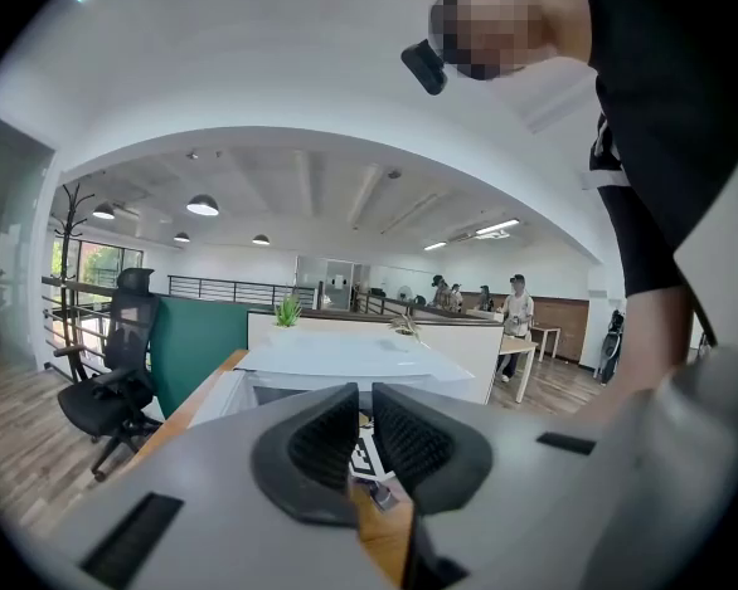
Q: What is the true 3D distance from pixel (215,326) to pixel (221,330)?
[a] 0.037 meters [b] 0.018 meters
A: [a]
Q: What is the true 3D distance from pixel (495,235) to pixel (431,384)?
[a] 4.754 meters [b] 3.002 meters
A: [a]
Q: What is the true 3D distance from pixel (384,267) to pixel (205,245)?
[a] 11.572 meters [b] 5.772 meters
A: [b]
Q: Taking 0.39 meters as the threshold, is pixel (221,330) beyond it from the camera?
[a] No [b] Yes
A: [b]
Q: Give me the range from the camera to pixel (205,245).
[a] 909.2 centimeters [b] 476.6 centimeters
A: [b]
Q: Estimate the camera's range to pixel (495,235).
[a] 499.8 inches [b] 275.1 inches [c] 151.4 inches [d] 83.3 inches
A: [c]
